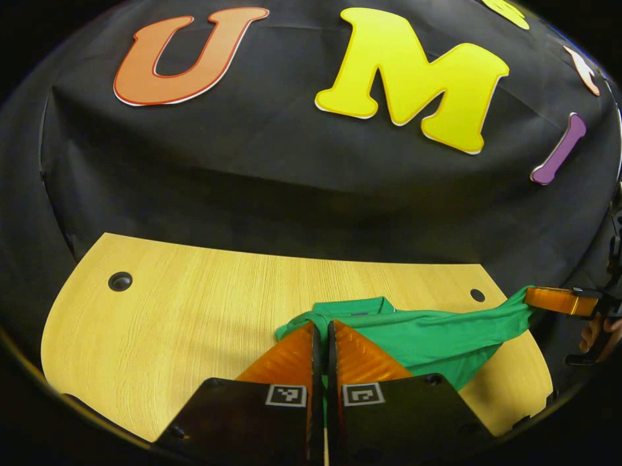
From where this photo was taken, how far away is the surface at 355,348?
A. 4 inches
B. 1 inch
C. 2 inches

A

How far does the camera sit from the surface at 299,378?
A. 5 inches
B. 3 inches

B

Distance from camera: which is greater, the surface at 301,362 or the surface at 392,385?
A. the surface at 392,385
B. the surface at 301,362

B

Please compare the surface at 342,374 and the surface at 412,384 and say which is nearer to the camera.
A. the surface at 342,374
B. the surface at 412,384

B

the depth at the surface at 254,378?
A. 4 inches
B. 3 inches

B

